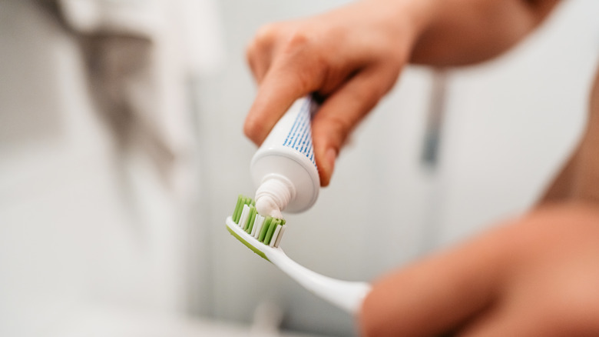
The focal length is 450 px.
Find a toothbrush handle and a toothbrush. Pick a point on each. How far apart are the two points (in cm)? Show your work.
Toothbrush handle: pixel (323, 284), depth ≈ 20.3 cm
Toothbrush: pixel (271, 252), depth ≈ 21.1 cm
Difference in the image plane ≈ 2.7 cm
Depth difference = 21.1 - 20.3 = 0.8 cm
Total distance = √(difference in the image plane² + depth difference²) = √(2.7² + 0.8²) = 2.8 cm
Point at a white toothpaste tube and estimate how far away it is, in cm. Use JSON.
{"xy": [286, 163], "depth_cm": 21.7}
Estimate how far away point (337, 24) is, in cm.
27.0
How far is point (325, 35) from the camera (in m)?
0.263
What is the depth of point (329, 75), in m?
0.269
